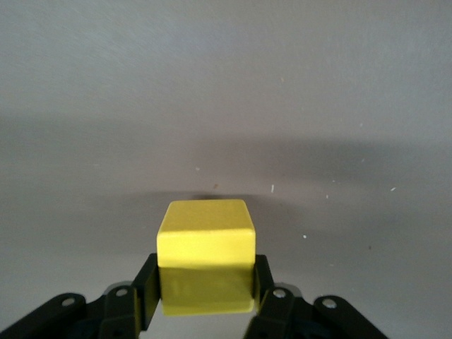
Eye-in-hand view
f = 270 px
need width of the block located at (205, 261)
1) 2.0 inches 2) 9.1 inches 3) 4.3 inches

1) 2.0 inches

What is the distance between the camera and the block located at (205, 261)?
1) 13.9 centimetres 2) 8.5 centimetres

1) 13.9 centimetres

